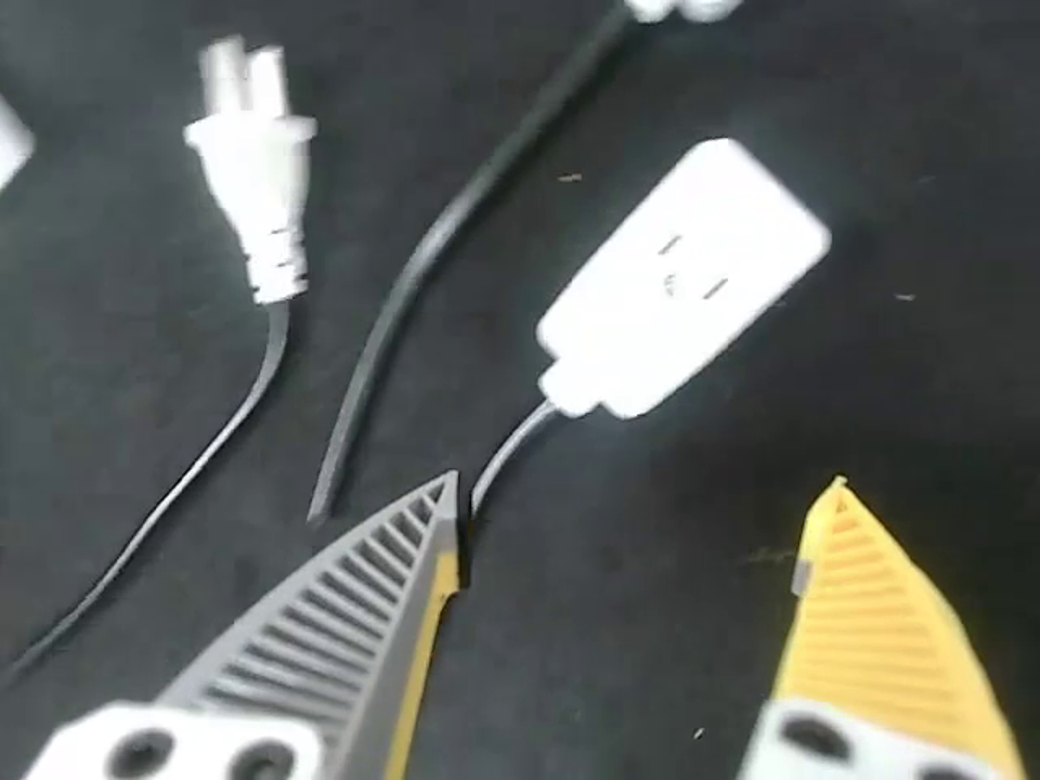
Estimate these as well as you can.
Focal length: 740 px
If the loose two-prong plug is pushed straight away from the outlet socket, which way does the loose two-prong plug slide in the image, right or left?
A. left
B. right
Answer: A. left
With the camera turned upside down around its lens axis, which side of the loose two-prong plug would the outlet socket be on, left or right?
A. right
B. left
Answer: B. left
